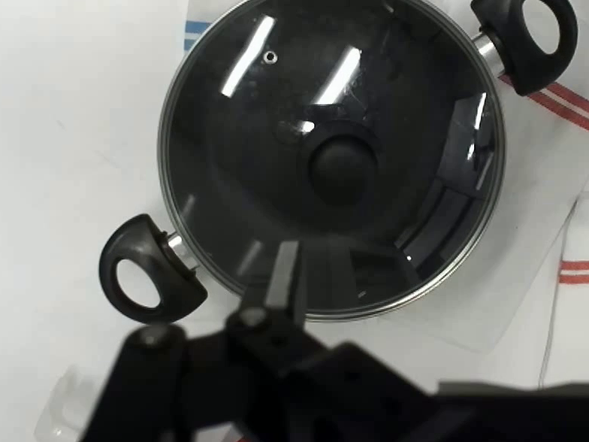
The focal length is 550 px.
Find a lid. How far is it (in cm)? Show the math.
Position in the image: (331, 128)
Edges: (171, 88), (493, 202)
Span in the image = sqrt((493 - 171)**2 + (202 - 88)**2) = 342 px
True span ~ 24.5 cm
Depth = focal length * true span / span in the image = 550 * 24.5 / 342 = 39.4 cm
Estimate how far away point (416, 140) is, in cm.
40.8
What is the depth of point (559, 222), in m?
0.55
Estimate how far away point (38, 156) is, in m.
0.49
